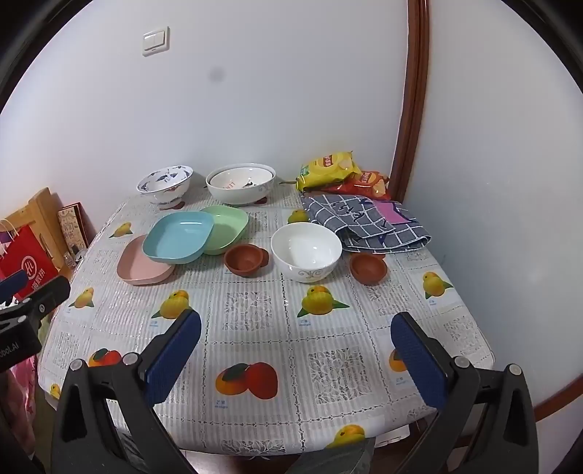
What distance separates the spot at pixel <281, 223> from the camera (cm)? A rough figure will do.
Judging by eye, the spot at pixel <281, 223> is 52 cm from the camera.

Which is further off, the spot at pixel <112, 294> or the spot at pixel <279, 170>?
Of the pair the spot at pixel <112, 294> and the spot at pixel <279, 170>, the one farther out is the spot at pixel <279, 170>.

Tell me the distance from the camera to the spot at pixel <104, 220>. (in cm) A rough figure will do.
Seen from the camera, the spot at pixel <104, 220> lies at a depth of 66 cm.

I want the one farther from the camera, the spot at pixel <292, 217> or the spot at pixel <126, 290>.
Comparing the spot at pixel <126, 290> and the spot at pixel <292, 217>, the more distant object is the spot at pixel <292, 217>.

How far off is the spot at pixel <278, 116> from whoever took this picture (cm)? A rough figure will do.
The spot at pixel <278, 116> sits 58 cm from the camera.

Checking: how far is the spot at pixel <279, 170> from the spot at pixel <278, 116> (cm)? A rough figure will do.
Measured point to point, the spot at pixel <279, 170> and the spot at pixel <278, 116> are 18 cm apart.

